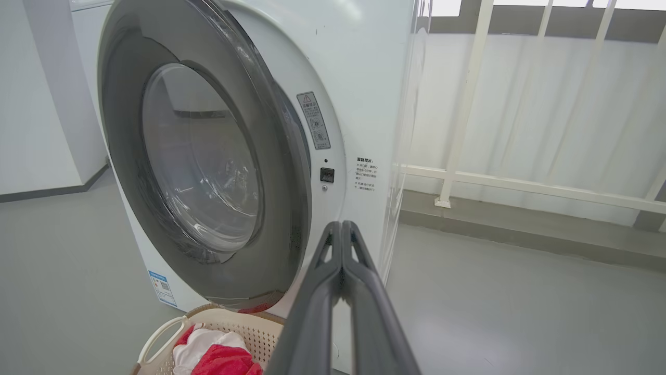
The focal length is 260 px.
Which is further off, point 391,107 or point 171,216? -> Point 171,216
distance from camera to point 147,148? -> 0.483 m
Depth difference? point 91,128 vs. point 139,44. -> 1.114 m
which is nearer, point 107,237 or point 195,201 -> Point 195,201
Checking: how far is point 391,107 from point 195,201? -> 0.418 m
